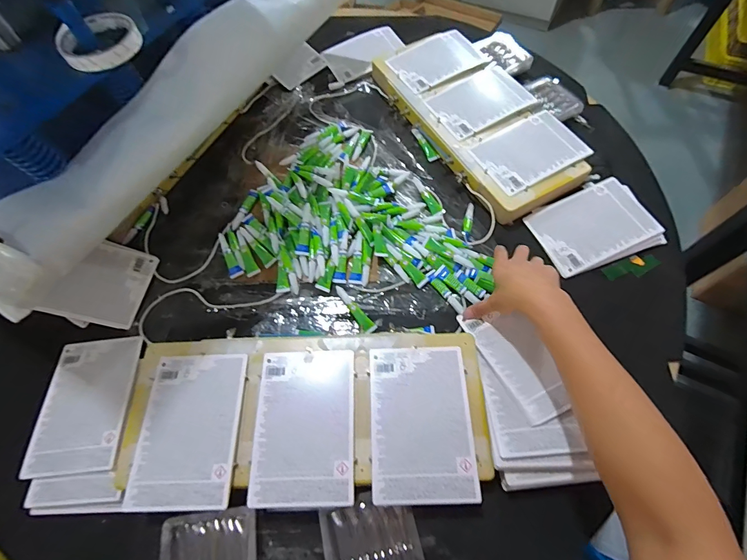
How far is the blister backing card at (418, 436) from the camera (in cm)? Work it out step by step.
Edges: (424, 347), (424, 505)
Physical size: about 18.5 cm
Size in pixels = 505 - 347 = 158 px
Focal length: about 370 px
Depth = focal length * physical size / size in pixels = 370 * 18.5 / 158 = 43.3 cm
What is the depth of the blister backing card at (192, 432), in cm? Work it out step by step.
Edges: (196, 355), (174, 512)
Physical size: about 18.6 cm
Size in pixels = sqrt((196 - 174)^2 + (512 - 355)^2) = 159 px
Depth = focal length * physical size / size in pixels = 370 * 18.6 / 159 = 43.3 cm
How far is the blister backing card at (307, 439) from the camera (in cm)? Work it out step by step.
Edges: (300, 352), (300, 509)
Physical size: about 18.6 cm
Size in pixels = 509 - 352 = 157 px
Depth = focal length * physical size / size in pixels = 370 * 18.6 / 157 = 43.8 cm
